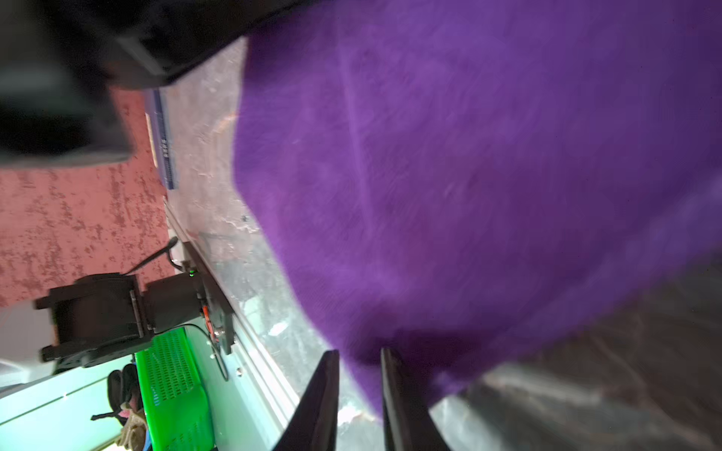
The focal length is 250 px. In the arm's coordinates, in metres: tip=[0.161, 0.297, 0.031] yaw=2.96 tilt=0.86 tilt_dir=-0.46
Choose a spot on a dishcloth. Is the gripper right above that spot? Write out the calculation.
Dishcloth: at (448, 155)
Where the gripper would land: (390, 342)
Offset right in the picture ~ 0.022 m
Offset up in the picture ~ 0.072 m
Picture right, in the arm's axes = (cos(yaw), sin(yaw)) = (cos(2.96), sin(2.96)) = (-0.984, 0.181)
Picture up, in the arm's axes = (-sin(yaw), cos(yaw)) = (-0.181, -0.984)
Move = offset right * picture right + offset up * picture up = 0.022 * (-0.984, 0.181) + 0.072 * (-0.181, -0.984) = (-0.035, -0.067) m
Target = tip + move = (0.161, 0.297) + (-0.035, -0.067) = (0.126, 0.230) m
Distance to move = sqrt((-0.035)**2 + (-0.067)**2) = 0.076 m
Lined up (within 0.02 m)? 0.076 >= 0.02, so no
